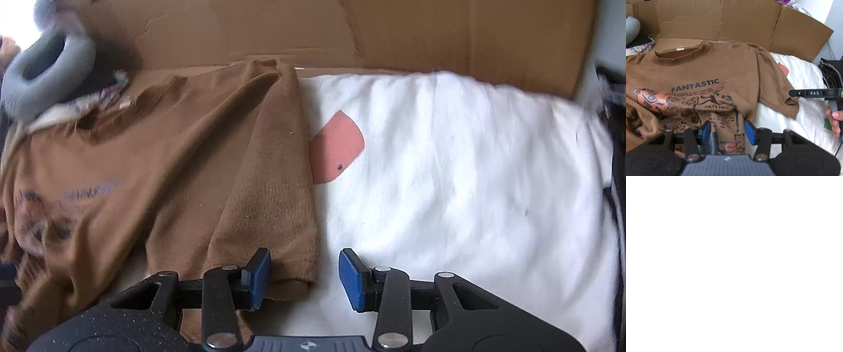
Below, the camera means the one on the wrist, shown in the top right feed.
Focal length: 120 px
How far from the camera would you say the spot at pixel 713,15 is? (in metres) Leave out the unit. 0.384
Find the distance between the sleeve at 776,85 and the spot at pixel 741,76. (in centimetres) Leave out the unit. 10.0
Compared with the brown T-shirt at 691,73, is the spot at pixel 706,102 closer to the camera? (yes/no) yes
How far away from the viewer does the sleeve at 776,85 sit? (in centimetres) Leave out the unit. 29.8
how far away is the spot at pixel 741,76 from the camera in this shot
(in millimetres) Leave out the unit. 297
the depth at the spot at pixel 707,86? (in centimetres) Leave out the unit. 26.7
